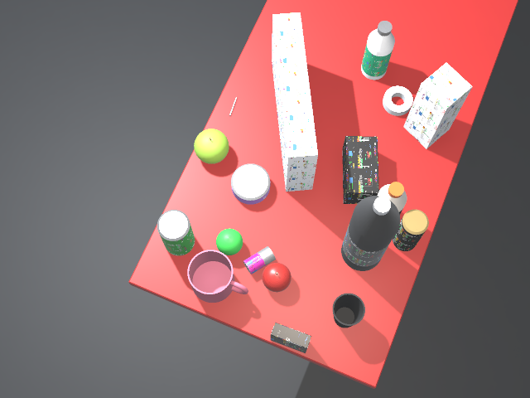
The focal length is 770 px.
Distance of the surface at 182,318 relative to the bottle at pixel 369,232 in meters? That's roughly 1.22 m.
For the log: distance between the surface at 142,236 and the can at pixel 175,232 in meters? They're about 1.07 m apart.
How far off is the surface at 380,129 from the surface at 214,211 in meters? Just about 0.42 m.
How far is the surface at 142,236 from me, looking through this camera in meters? I'd estimate 2.58 m.
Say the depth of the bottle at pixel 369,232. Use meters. Depth: 1.41 m.
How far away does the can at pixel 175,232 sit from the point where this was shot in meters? I'd estimate 1.54 m.
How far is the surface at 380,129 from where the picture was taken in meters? Maybe 1.75 m.
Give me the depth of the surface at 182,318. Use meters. Close to 2.49 m.
